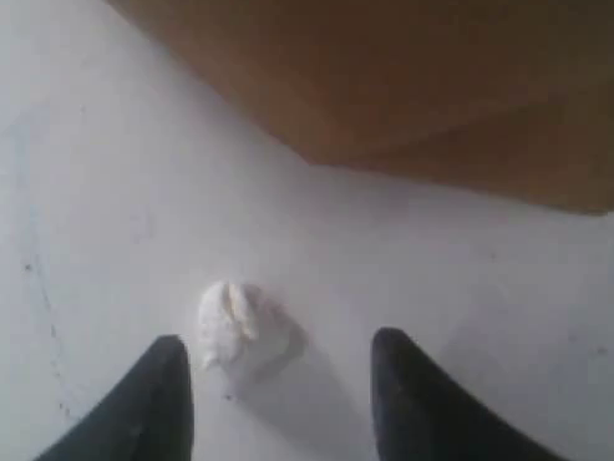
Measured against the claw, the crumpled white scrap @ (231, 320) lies left.
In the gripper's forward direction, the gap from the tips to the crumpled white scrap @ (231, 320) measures 3 cm.
